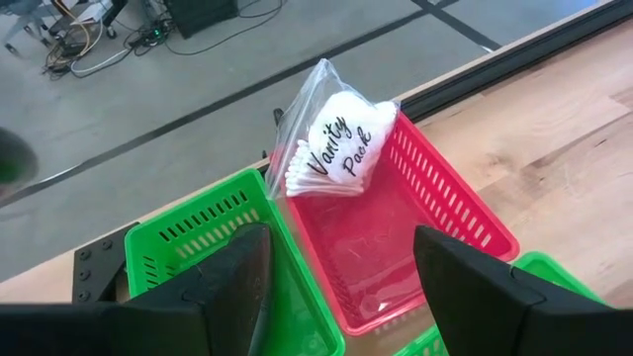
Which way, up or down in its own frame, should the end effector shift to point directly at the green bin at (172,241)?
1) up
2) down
2

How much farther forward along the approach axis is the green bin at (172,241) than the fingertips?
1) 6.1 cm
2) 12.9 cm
2

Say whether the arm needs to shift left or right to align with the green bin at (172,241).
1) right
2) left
2

